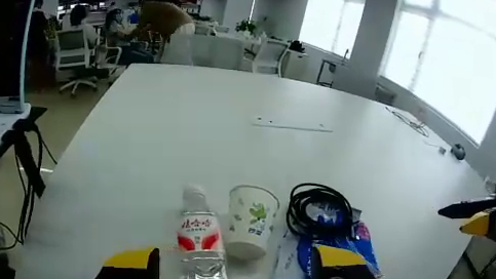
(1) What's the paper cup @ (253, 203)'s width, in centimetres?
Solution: 5.2 centimetres
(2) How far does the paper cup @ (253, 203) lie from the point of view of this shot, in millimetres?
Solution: 259 millimetres
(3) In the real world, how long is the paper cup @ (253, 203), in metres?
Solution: 0.094 metres
